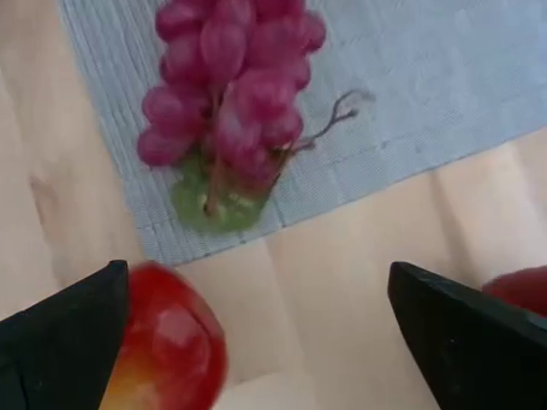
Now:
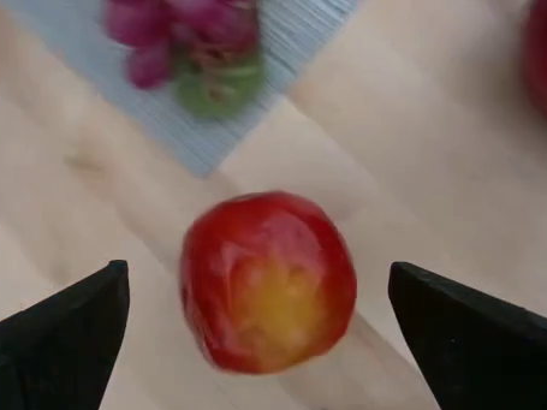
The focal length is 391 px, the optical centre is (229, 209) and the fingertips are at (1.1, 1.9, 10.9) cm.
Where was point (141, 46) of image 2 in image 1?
[167, 132]
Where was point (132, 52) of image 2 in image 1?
[155, 129]
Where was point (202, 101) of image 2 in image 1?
[193, 207]
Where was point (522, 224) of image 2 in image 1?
out of view
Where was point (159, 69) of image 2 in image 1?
[171, 156]
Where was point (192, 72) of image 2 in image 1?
[199, 178]
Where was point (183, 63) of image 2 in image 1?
[196, 165]
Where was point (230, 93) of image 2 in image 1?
[222, 214]
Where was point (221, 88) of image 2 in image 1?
[217, 206]
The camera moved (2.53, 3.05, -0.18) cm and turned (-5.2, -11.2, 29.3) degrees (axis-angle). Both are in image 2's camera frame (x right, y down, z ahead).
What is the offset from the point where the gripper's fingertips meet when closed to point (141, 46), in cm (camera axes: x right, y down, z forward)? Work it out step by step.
Same point in image 1: (167, 132)
Lens distortion: small
With the camera's turn undone = (167, 132) rotated by (5.2, 11.2, -29.3) degrees = (202, 119)
Parallax in y = 119 - 46 = 73 px
Pixels from centre = 119 - 209 = -90 px
Depth = (focal length * move down - pixels from centre * move ahead) / parallax = (391 * 3.05 - (-90) * (-0.18)) / 73 = (1192.55 - 16.2) / 73 = 1176.35 / 73 = 16.1 cm
Right of the camera = (x - centre x) * depth / focal length = (141 - 229) * 16.1 / 391 = -3.6 cm
Down from the camera = (y - centre y) * depth / focal length = (46 - 209) * 16.1 / 391 = -6.7 cm
From the fingertips = (right, down, depth) - fingertips = (-3.6, -6.7, 16.1) - (1.1, 1.9, 10.9) = (-4.7, -8.6, 5.2) cm
Between the fingers? no
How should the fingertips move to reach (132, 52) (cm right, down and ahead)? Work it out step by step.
Same point in image 1: (155, 129)
Lens distortion: small
With the camera's turn undone = (155, 129) rotated by (5.2, 11.2, -29.3) degrees = (190, 123)
Parallax in y = 123 - 52 = 71 px
Pixels from centre = 123 - 209 = -86 px
Depth = (focal length * move down - pixels from centre * move ahead) / parallax = (391 * 3.05 - (-86) * (-0.18)) / 71 = (1192.55 - 15.48) / 71 = 1177.07 / 71 = 16.6 cm
Right of the camera = (x - centre x) * depth / focal length = (132 - 229) * 16.6 / 391 = -4.1 cm
Down from the camera = (y - centre y) * depth / focal length = (52 - 209) * 16.6 / 391 = -6.7 cm
From the fingertips = (right, down, depth) - fingertips = (-4.1, -6.7, 16.6) - (1.1, 1.9, 10.9) = (-5.2, -8.6, 5.7) cm
Between the fingers? no
